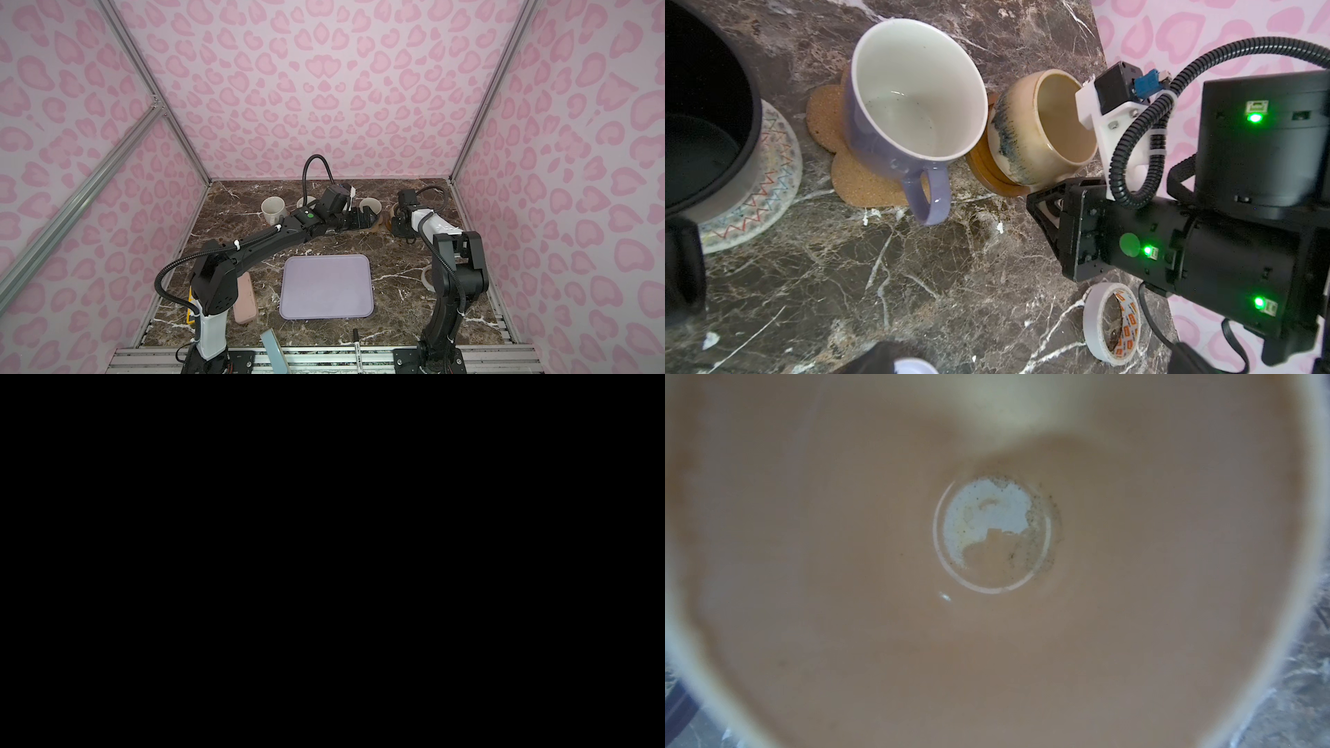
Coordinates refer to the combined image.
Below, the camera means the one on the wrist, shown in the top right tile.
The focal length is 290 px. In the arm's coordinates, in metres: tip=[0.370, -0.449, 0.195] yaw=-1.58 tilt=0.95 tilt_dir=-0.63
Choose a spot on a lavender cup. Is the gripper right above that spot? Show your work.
Lavender cup: pixel (913, 107)
Where the gripper would land: (881, 313)
Gap right in the image ≈ 0.004 m
Gap up in the image ≈ 0.167 m
Image right, in the arm's axes = (cos(yaw), sin(yaw)) = (cos(-1.58), sin(-1.58)) = (-0.009, -1.000)
Image up, in the arm's axes = (-sin(yaw), cos(yaw)) = (1.000, -0.009)
Move = gap right × image right + gap up × image up = 0.004 × (-0.009, -1.000) + 0.167 × (1.000, -0.009) = (0.167, -0.006) m
Goal = tip + move = (0.370, -0.449) + (0.167, -0.006) = (0.537, -0.455) m
Length of the move = √(0.167² + (-0.006)²) = 0.167 m
Lined up (within 0.02 m)? 0.167 ≥ 0.02, so no
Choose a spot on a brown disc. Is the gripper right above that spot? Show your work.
Brown disc: pixel (984, 173)
Where the gripper would land: (881, 313)
Gap right in the image ≈ 0.078 m
Gap up in the image ≈ 0.121 m
Image right, in the arm's axes = (cos(yaw), sin(yaw)) = (cos(-1.58), sin(-1.58)) = (-0.009, -1.000)
Image up, in the arm's axes = (-sin(yaw), cos(yaw)) = (1.000, -0.009)
Move = gap right × image right + gap up × image up = 0.078 × (-0.009, -1.000) + 0.121 × (1.000, -0.009) = (0.120, -0.079) m
Goal = tip + move = (0.370, -0.449) + (0.120, -0.079) = (0.490, -0.528) m
Length of the move = √(0.120² + (-0.079)²) = 0.144 m
Lined up (within 0.02 m)? 0.144 ≥ 0.02, so no
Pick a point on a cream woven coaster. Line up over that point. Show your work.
Cream woven coaster: pixel (771, 177)
Where the gripper would land: (881, 313)
Gap right in the image ≈ -0.082 m
Gap up in the image ≈ 0.087 m
Image right, in the arm's axes = (cos(yaw), sin(yaw)) = (cos(-1.58), sin(-1.58)) = (-0.009, -1.000)
Image up, in the arm's axes = (-sin(yaw), cos(yaw)) = (1.000, -0.009)
Move = gap right × image right + gap up × image up = -0.082 × (-0.009, -1.000) + 0.087 × (1.000, -0.009) = (0.088, 0.081) m
Goal = tip + move = (0.370, -0.449) + (0.088, 0.081) = (0.458, -0.368) m
Length of the move = √(0.088² + 0.081²) = 0.120 m
Lined up before moving (within 0.02 m)? 0.120 ≥ 0.02, so no
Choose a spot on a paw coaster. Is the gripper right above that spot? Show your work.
Paw coaster: pixel (859, 187)
Where the gripper would land: (881, 313)
Gap right in the image ≈ -0.029 m
Gap up in the image ≈ 0.091 m
Image right, in the arm's axes = (cos(yaw), sin(yaw)) = (cos(-1.58), sin(-1.58)) = (-0.009, -1.000)
Image up, in the arm's axes = (-sin(yaw), cos(yaw)) = (1.000, -0.009)
Move = gap right × image right + gap up × image up = -0.029 × (-0.009, -1.000) + 0.091 × (1.000, -0.009) = (0.091, 0.028) m
Goal = tip + move = (0.370, -0.449) + (0.091, 0.028) = (0.461, -0.421) m
Length of the move = √(0.091² + 0.028²) = 0.095 m
Lined up (within 0.02 m)? 0.095 ≥ 0.02, so no
